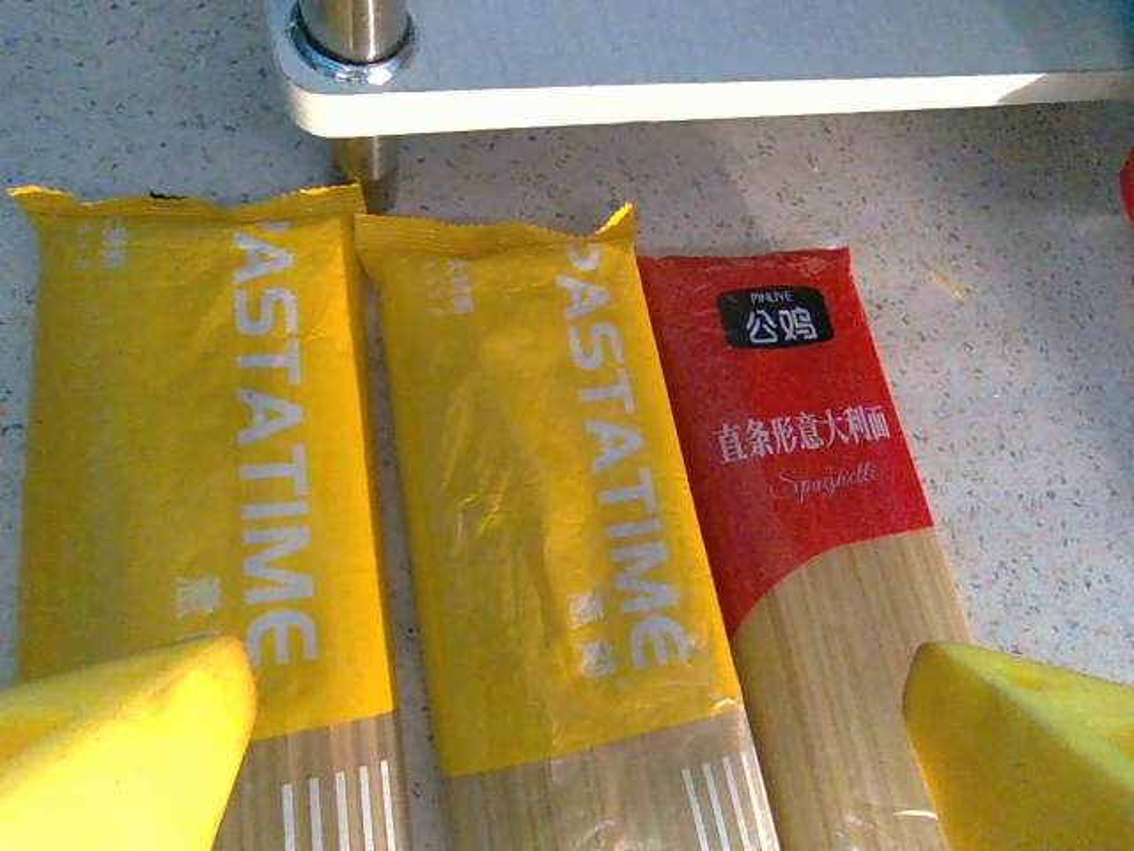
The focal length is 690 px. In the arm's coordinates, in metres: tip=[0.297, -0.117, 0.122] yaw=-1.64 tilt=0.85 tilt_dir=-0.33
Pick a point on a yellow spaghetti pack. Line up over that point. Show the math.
Yellow spaghetti pack: at (199, 504)
Going straight down, the gripper lands at: (479, 673)
Offset right in the picture ≈ -0.070 m
Offset up in the picture ≈ 0.038 m
Picture right, in the arm's axes = (cos(yaw), sin(yaw)) = (cos(-1.64), sin(-1.64)) = (-0.069, -0.998)
Picture up, in the arm's axes = (-sin(yaw), cos(yaw)) = (0.998, -0.069)
Move = offset right * picture right + offset up * picture up = -0.070 * (-0.069, -0.998) + 0.038 * (0.998, -0.069) = (0.043, 0.067) m
New position = tip + move = (0.297, -0.117) + (0.043, 0.067) = (0.340, -0.050) m
Distance to move = sqrt(0.043^2 + 0.067^2) = 0.080 m
Already lined up (within 0.02 m)? 0.080 >= 0.02, so no
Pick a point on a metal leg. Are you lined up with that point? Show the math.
Metal leg: at (351, 31)
Going straight down, the gripper lands at: (479, 673)
Offset right in the picture ≈ -0.045 m
Offset up in the picture ≈ 0.141 m
Picture right, in the arm's axes = (cos(yaw), sin(yaw)) = (cos(-1.64), sin(-1.64)) = (-0.069, -0.998)
Picture up, in the arm's axes = (-sin(yaw), cos(yaw)) = (0.998, -0.069)
Move = offset right * picture right + offset up * picture up = -0.045 * (-0.069, -0.998) + 0.141 * (0.998, -0.069) = (0.144, 0.035) m
New position = tip + move = (0.297, -0.117) + (0.144, 0.035) = (0.441, -0.082) m
Distance to move = sqrt(0.144^2 + 0.035^2) = 0.148 m
Lined up (within 0.02 m)? 0.148 >= 0.02, so no
